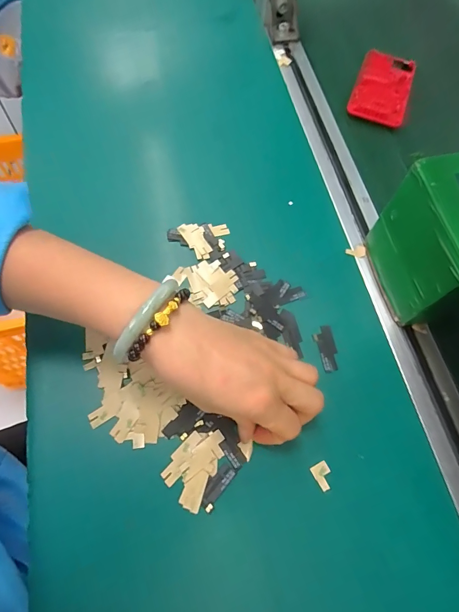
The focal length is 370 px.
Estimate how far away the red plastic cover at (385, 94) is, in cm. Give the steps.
Endpoints: (392, 55), (372, 122)
Actual size ≈ 8.2 cm
Size in the image = sqrt((392 - 372)^2 + (122 - 55)^2) = 70 px
Distance from the camera = focal length * actual size / size in the image = 370 * 8.2 / 70 = 43.3 cm
